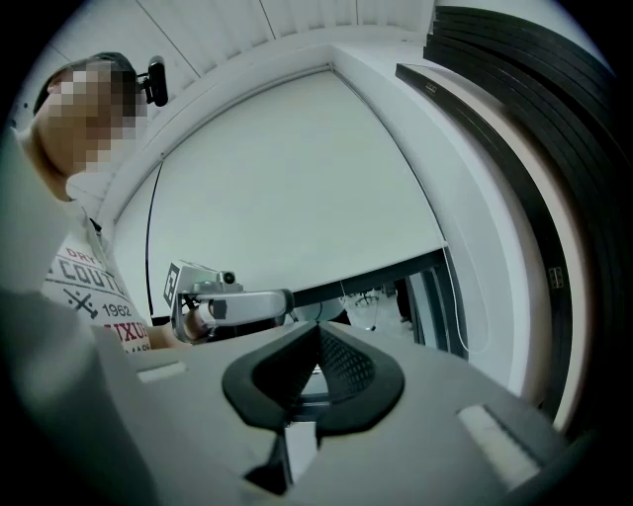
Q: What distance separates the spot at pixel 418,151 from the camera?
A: Around 38.5cm.
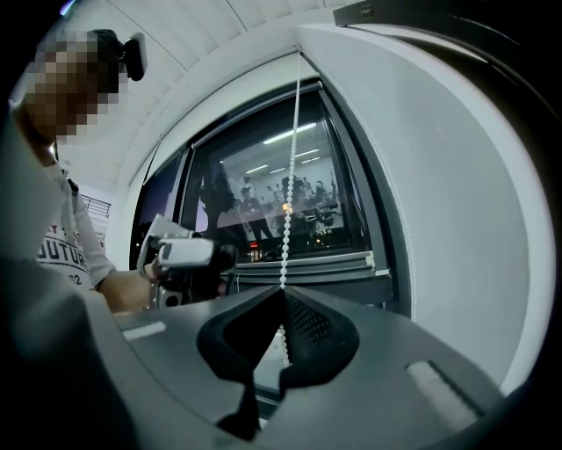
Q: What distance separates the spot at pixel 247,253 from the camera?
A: Around 42.6cm.
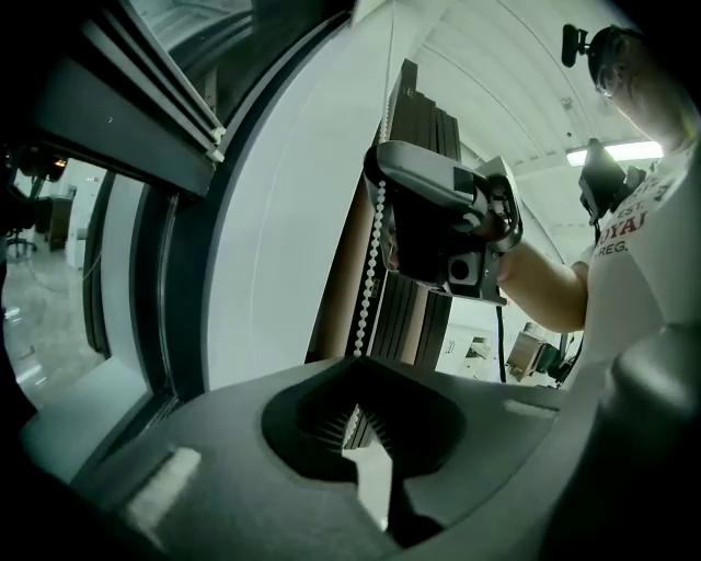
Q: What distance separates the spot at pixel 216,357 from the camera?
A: Around 31.6cm.
